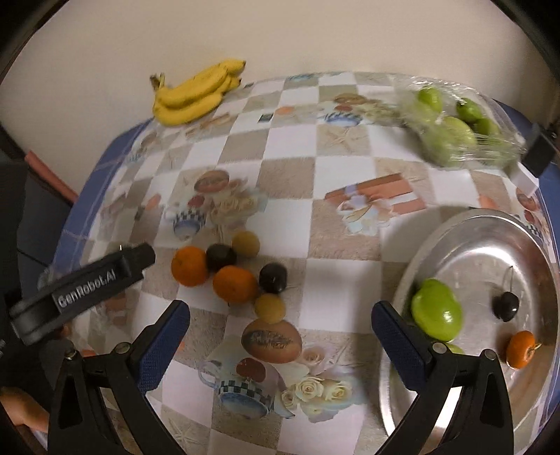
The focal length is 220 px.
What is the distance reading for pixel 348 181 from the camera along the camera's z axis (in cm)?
20.8

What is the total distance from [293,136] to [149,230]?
0.755 ft

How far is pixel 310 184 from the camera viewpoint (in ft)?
0.71

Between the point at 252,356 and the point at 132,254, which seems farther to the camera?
the point at 252,356

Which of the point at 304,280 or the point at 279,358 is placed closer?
the point at 279,358

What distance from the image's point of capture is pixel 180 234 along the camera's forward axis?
0.782ft

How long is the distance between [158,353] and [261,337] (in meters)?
0.11

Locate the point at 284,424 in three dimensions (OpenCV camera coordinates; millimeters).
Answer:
(4, 153, 131)

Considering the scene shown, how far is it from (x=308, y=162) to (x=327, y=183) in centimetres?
3.8

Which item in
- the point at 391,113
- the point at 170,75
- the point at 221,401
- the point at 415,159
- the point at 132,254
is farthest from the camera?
the point at 170,75

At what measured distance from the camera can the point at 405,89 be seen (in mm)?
187

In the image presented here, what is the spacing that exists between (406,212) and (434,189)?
0.166ft

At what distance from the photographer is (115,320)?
0.21 m

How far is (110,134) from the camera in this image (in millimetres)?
503

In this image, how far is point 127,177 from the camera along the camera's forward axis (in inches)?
13.52

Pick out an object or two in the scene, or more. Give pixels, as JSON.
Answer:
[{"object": "steel bowl", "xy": [469, 238]}]

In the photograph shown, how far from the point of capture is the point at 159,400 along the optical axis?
6.27 inches

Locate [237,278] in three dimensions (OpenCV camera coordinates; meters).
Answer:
(-0.033, 0.030, 0.166)
